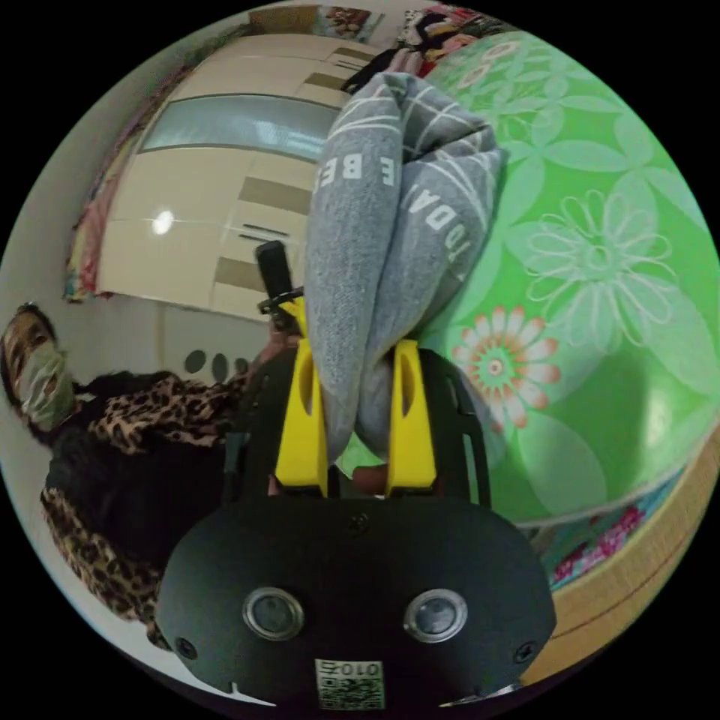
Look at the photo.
farther one between the spot at column 250, row 334 and the spot at column 509, row 206: The spot at column 250, row 334.
Euclidean the spot at column 509, row 206–the spot at column 228, row 237: 130 cm.
depth reading for the spot at column 505, row 335: 9 cm.
the spot at column 527, row 454 range from camera: 7 cm.
the spot at column 250, row 334 to the spot at column 522, row 248 straight line: 215 cm.
